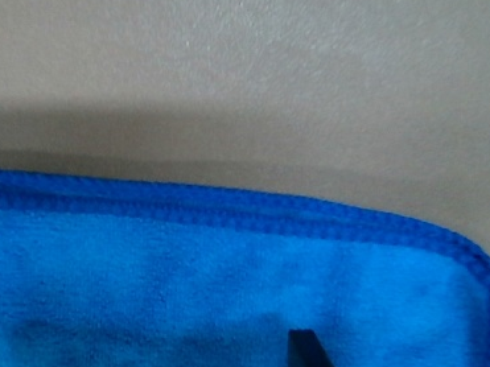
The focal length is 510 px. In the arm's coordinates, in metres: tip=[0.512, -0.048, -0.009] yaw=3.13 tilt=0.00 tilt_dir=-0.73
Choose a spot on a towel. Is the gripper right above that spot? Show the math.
Towel: pixel (138, 305)
Where the gripper would land: (141, 342)
Offset right in the image ≈ 0.000 m
Offset up in the image ≈ 0.014 m
Image right, in the arm's axes = (cos(yaw), sin(yaw)) = (cos(3.13), sin(3.13)) = (-1.000, 0.012)
Image up, in the arm's axes = (-sin(yaw), cos(yaw)) = (-0.012, -1.000)
Move = offset right · image right + offset up · image up = 0.000 · (-1.000, 0.012) + 0.014 · (-0.012, -1.000) = (0.000, -0.014) m
New position = tip + move = (0.512, -0.048) + (0.000, -0.014) = (0.512, -0.062) m
Length of the move = √(0.000² + (-0.014)²) = 0.014 m
Lined up (within 0.02 m)? 0.014 < 0.02, so yes
